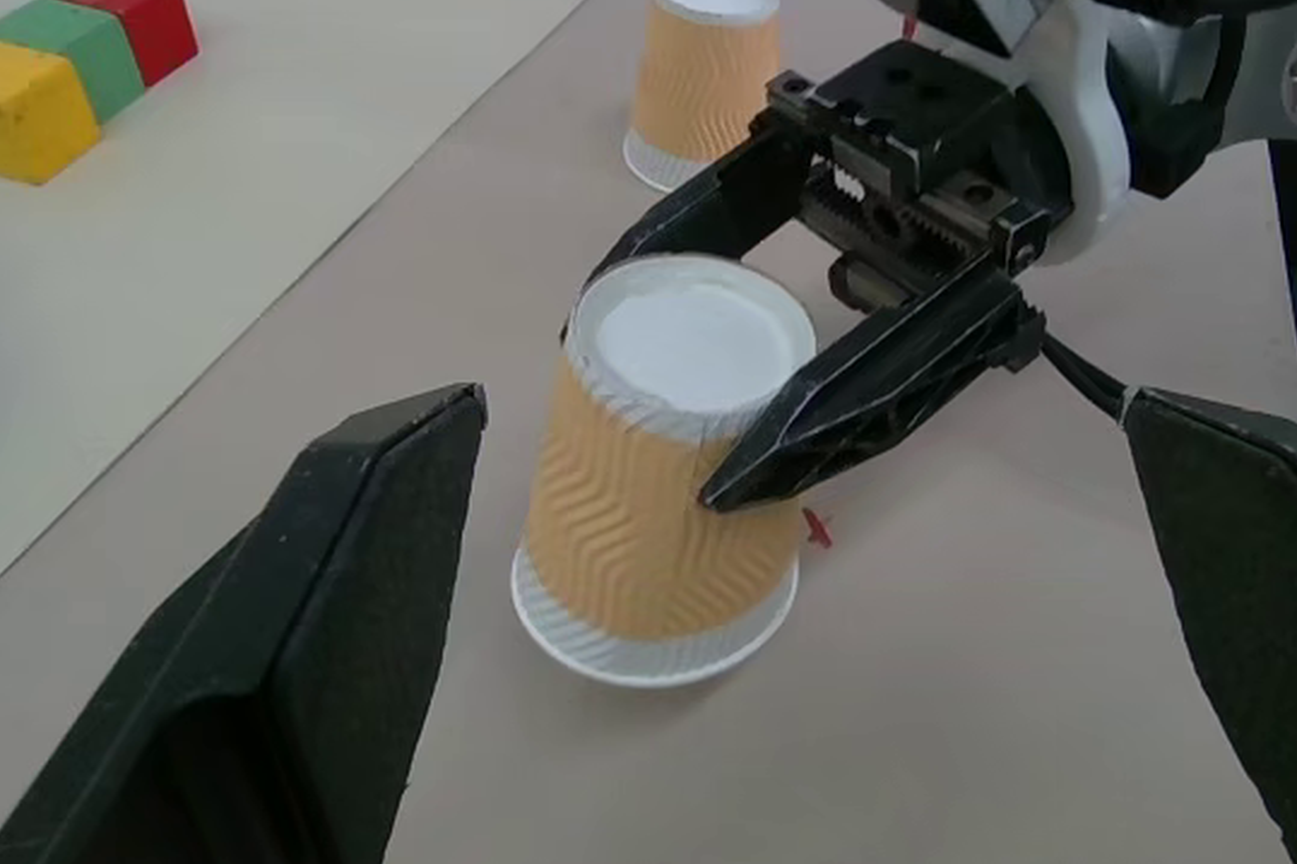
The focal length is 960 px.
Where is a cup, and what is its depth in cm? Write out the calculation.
Pixel: (643, 586)
Edges: (630, 684), (726, 261)
Span in the image = sqrt((726 - 630)**2 + (684 - 261)**2) = 434 px
True span ~ 11.1 cm
Distance = focal length * true span / span in the image = 960 * 11.1 / 434 = 24.6 cm
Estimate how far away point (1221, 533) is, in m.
0.084
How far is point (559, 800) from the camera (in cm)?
24.1
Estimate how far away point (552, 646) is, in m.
0.244
